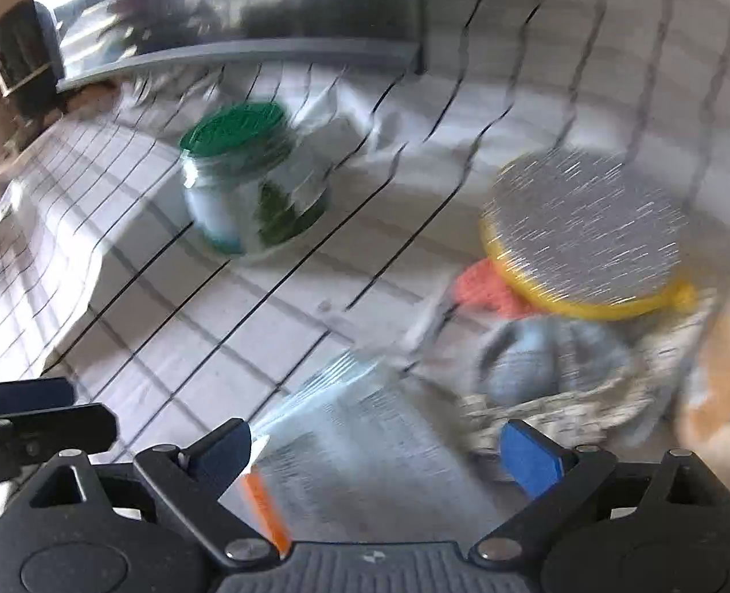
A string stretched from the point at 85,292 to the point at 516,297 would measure 27.0 cm.
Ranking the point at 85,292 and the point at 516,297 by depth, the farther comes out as the point at 85,292.
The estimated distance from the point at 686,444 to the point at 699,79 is 22.5 cm.
